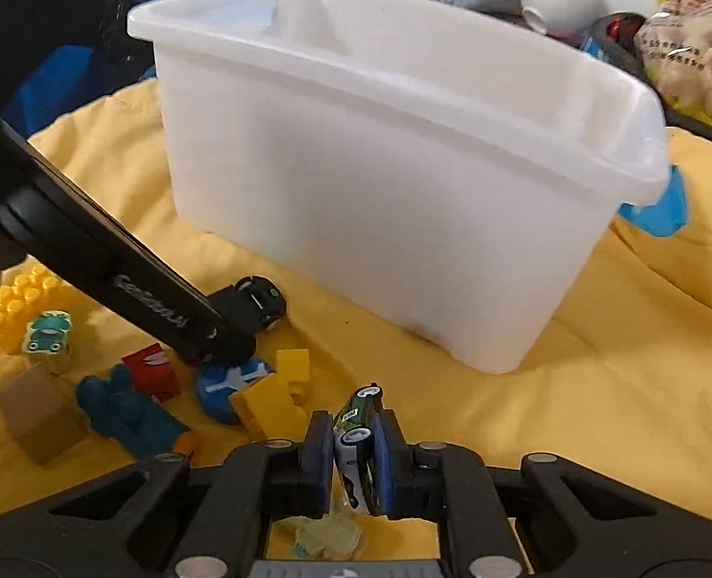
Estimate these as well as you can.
The blue disc seen at (x=223, y=382) is at a depth of 20 centimeters.
Between the small teal car block seen at (x=48, y=335) and the surface at (x=181, y=232), the distance is 10 centimeters.
Between the yellow cloth seen at (x=627, y=392) and the tan cube seen at (x=38, y=415), the one closer to the camera is the tan cube.
The distance from the camera to the bin seen at (x=392, y=177) is 19 centimeters.
Relative to the camera, the red block seen at (x=150, y=372) sits at a depth of 20 centimeters.
From the viewpoint of this photo, the small teal car block seen at (x=48, y=335) is 20 centimeters away.
The camera sees the surface at (x=704, y=279) at a depth of 27 centimeters.
